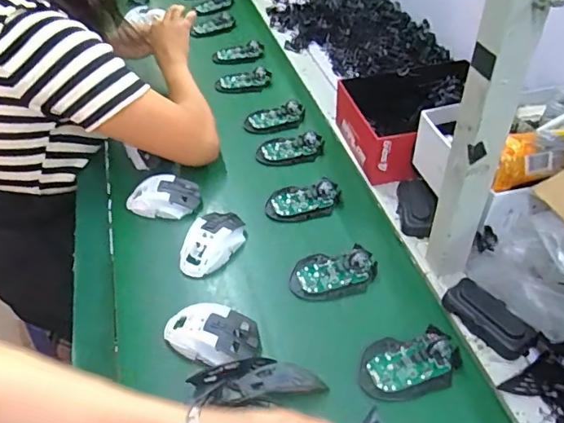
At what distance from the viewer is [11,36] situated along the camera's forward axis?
2.242 feet

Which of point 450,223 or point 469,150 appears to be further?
point 450,223

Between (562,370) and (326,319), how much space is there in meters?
0.257

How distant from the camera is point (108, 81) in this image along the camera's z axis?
746 millimetres

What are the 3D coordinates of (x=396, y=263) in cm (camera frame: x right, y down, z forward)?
(15.3, 7.0, 66.4)

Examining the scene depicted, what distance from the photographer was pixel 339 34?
43.45 inches

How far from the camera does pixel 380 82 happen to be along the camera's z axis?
88.8cm

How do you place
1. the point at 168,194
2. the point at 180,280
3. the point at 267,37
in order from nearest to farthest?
1. the point at 180,280
2. the point at 168,194
3. the point at 267,37

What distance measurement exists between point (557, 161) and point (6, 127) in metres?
0.757

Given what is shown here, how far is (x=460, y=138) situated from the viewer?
20.18 inches

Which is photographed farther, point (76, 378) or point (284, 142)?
point (284, 142)

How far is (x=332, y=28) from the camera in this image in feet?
3.691

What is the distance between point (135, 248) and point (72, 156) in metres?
0.231

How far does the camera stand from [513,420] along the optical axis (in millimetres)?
509

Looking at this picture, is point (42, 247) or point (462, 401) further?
point (42, 247)

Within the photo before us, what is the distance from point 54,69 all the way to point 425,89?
59.8 centimetres

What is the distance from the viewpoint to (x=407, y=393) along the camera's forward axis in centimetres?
53.3

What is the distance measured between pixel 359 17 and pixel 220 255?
0.720 m

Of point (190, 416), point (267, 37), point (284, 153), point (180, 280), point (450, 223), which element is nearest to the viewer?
point (190, 416)

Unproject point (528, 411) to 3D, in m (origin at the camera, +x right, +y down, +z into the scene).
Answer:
(0.257, 0.209, 0.514)

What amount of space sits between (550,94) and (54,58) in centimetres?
70.0

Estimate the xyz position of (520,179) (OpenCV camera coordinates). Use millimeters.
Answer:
(270, -36, 568)

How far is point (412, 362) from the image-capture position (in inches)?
21.69
